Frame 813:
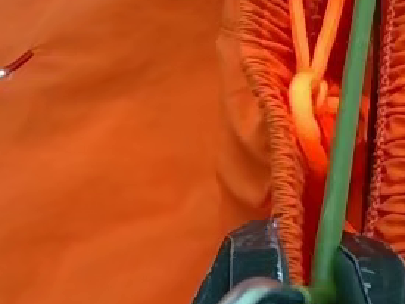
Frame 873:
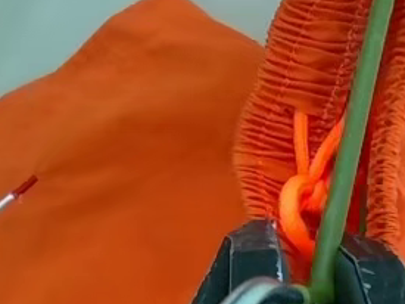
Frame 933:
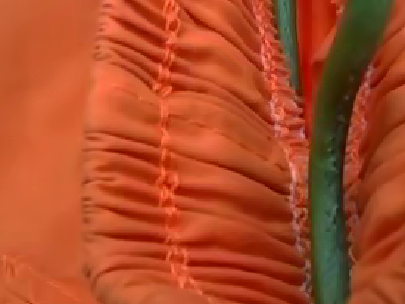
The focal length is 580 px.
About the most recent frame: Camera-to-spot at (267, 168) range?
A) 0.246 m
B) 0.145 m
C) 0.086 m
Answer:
C) 0.086 m
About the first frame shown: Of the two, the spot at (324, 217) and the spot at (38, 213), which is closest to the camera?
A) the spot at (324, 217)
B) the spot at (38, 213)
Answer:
A) the spot at (324, 217)
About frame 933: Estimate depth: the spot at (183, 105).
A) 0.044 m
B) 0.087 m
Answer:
B) 0.087 m
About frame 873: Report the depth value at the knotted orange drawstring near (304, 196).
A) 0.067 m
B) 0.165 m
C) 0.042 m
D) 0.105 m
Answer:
D) 0.105 m
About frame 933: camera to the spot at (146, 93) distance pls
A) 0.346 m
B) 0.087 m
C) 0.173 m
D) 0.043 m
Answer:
B) 0.087 m
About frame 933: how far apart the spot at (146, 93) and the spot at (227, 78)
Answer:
0.015 m
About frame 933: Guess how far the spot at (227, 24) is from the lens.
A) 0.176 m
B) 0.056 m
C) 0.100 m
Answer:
C) 0.100 m
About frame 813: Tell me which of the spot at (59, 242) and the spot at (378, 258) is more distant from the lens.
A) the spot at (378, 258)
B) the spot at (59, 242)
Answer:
B) the spot at (59, 242)
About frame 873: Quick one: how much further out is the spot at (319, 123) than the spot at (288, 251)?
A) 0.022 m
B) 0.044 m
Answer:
A) 0.022 m
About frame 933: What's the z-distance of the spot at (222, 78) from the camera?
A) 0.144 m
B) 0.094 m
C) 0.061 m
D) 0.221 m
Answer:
B) 0.094 m
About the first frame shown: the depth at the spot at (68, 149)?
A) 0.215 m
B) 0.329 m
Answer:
A) 0.215 m
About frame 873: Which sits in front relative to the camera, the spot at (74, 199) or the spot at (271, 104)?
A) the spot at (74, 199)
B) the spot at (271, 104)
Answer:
B) the spot at (271, 104)
